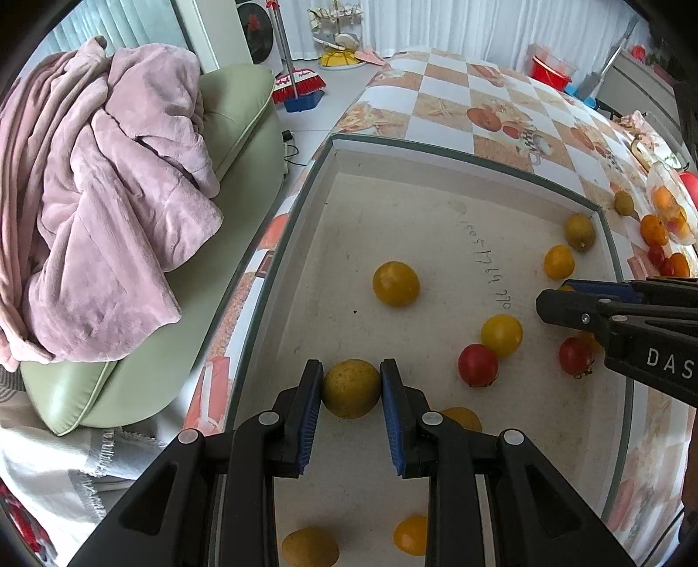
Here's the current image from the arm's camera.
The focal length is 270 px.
- i need the depth for the spot at (251, 122)
- approximately 19.7 inches
- Roughly how far is the spot at (518, 330) from the spot at (347, 83) in the actual scene?
- approximately 72.0 inches
- distance camera the spot at (347, 83)
- approximately 51.6 inches
